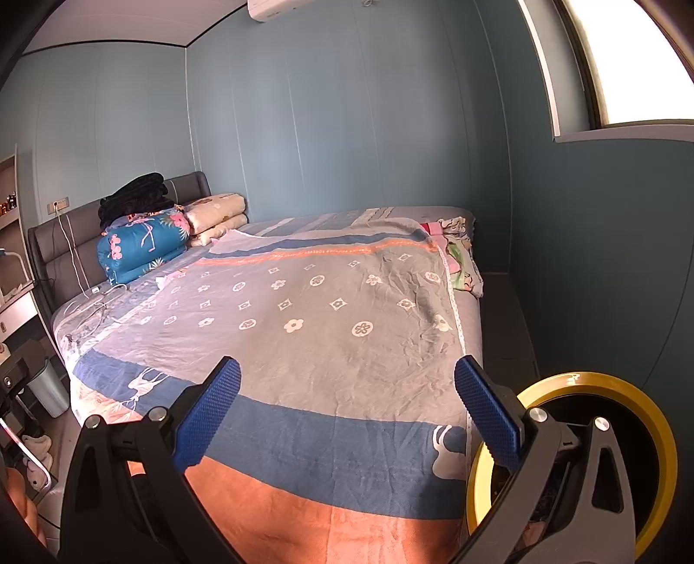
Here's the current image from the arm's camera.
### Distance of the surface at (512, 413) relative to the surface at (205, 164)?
roughly 2.9 meters

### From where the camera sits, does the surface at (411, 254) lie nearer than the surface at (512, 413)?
no

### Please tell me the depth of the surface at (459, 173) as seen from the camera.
roughly 1.5 meters

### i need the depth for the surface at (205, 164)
roughly 2.2 meters

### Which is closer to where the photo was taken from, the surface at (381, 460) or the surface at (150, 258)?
the surface at (381, 460)

